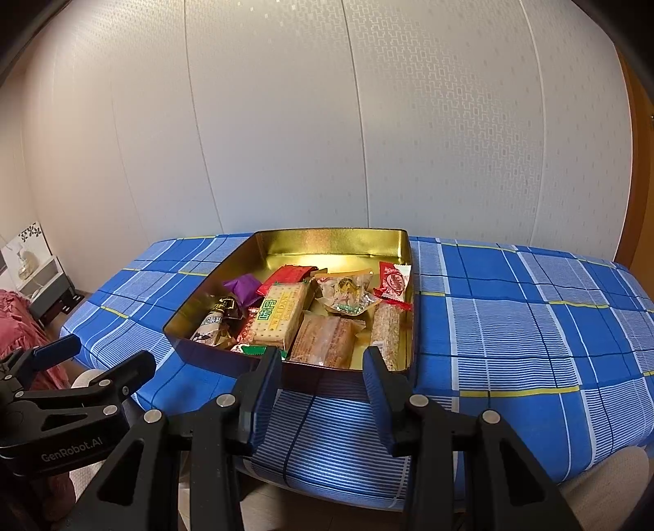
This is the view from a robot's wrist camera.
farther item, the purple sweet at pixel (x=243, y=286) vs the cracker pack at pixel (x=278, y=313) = the purple sweet
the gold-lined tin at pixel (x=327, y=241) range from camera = 0.44 metres
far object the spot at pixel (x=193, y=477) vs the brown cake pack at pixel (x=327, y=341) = the brown cake pack at pixel (x=327, y=341)
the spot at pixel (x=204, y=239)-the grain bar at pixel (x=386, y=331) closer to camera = the grain bar at pixel (x=386, y=331)
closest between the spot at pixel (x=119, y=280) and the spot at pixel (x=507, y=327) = the spot at pixel (x=507, y=327)
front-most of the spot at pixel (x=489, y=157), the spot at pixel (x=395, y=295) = the spot at pixel (x=395, y=295)
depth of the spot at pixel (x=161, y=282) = 0.46 metres
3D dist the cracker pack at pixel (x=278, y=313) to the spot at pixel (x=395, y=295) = 0.14 metres
